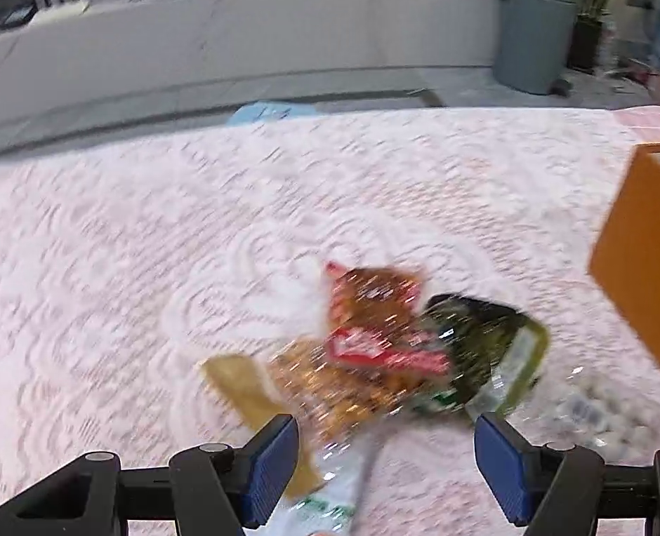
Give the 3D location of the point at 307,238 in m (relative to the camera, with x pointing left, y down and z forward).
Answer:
(0.017, -0.022, 0.396)

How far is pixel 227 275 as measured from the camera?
367mm

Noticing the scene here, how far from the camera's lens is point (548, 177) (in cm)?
47.0

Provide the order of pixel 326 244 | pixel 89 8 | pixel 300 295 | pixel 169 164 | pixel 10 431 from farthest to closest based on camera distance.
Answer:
pixel 89 8
pixel 169 164
pixel 326 244
pixel 300 295
pixel 10 431

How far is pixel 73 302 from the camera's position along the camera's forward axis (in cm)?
34.8

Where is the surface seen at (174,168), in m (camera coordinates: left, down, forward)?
(0.147, -0.094, 0.473)

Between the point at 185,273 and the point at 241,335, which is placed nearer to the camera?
the point at 241,335

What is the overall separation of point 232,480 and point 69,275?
12.87 inches

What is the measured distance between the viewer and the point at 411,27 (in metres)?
1.61

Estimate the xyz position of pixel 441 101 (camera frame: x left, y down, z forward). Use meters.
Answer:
(-0.337, -0.521, 1.549)

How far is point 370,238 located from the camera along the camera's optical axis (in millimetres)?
399

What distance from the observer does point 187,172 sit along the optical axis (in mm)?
467

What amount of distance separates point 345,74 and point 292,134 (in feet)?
4.19

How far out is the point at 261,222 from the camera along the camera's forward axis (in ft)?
1.35

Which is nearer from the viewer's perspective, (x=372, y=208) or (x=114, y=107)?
(x=372, y=208)

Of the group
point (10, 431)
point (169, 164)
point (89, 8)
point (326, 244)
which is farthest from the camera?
point (89, 8)

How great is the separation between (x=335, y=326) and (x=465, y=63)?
169.7 cm

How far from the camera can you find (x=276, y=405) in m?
0.26

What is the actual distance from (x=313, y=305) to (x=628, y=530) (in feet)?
0.78

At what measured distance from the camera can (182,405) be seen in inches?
11.33

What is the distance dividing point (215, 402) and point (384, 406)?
9.8cm

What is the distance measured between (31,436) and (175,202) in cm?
23.1
